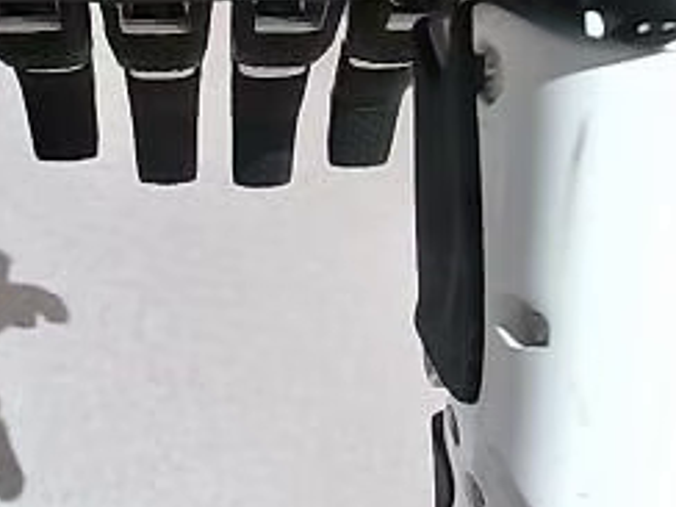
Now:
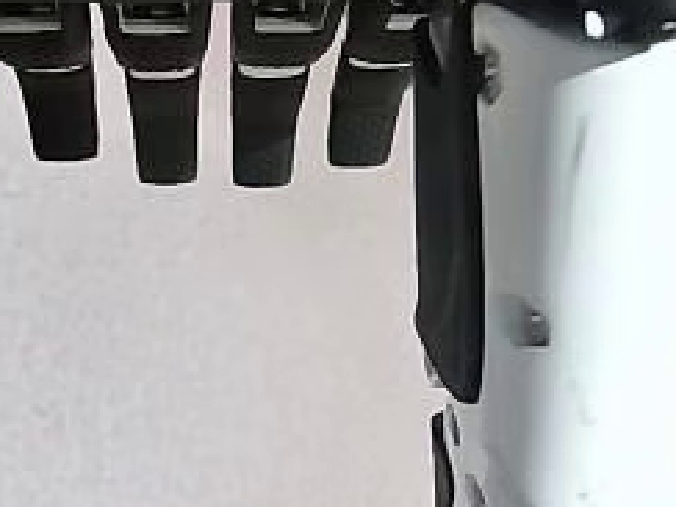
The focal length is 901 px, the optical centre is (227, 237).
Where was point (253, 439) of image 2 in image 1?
[373, 398]
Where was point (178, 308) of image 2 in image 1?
[287, 270]
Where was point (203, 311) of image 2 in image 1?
[313, 271]
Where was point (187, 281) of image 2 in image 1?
[294, 241]
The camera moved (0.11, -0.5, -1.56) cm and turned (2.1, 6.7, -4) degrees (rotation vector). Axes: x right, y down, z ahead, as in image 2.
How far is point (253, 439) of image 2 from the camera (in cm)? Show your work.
In image 1: (373, 398)
Lens distortion: small
Corrected for the turn = (373, 398) rotated by (-2.1, -6.7, 4) degrees = (255, 436)
Disparity in y = 436 − 439 = -3 px, too small to triangulate
Depth by eye ≈ 73.8 cm
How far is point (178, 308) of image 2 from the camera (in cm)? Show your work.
In image 1: (287, 270)
Lens distortion: small
Corrected for the turn = (287, 270) rotated by (-2.1, -6.7, 4) degrees = (178, 304)
Disparity in y = 304 − 308 = -4 px, too small to triangulate
Depth by eye ≈ 73.8 cm
